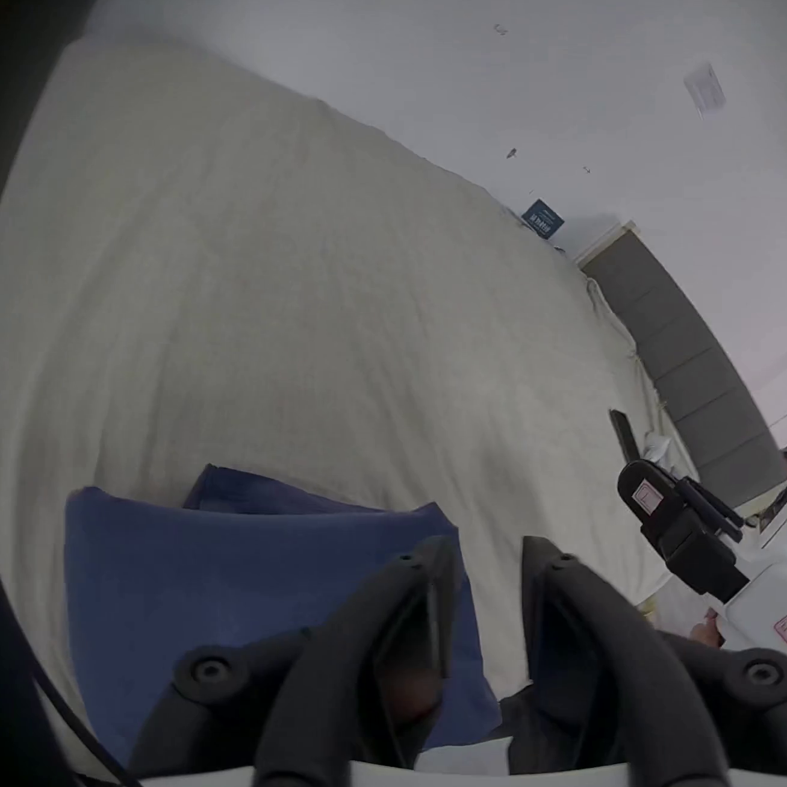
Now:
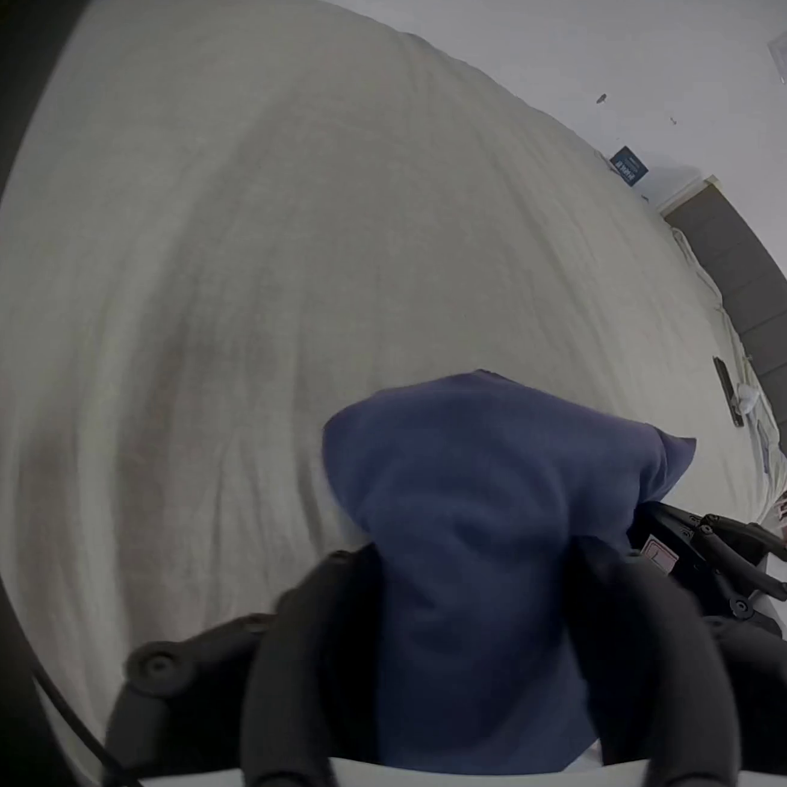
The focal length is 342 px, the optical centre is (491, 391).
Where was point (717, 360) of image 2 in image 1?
[615, 412]
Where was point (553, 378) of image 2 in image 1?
[313, 462]
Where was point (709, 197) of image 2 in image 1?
[627, 244]
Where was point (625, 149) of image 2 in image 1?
[539, 202]
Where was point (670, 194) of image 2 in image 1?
[588, 244]
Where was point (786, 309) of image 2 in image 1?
[702, 350]
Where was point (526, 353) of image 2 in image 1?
[286, 441]
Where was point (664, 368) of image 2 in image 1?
[504, 435]
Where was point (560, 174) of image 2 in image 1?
[426, 242]
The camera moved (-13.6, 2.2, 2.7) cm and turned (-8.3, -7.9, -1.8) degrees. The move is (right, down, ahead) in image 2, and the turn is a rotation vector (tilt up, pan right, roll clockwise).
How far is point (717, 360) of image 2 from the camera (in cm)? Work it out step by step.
Match in image 1: (615, 412)
Lens distortion: too large to triangulate
Depth ≈ 65.4 cm
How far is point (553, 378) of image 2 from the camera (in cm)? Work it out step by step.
Match in image 1: (313, 462)
Lens distortion: too large to triangulate
Depth ≈ 21.5 cm
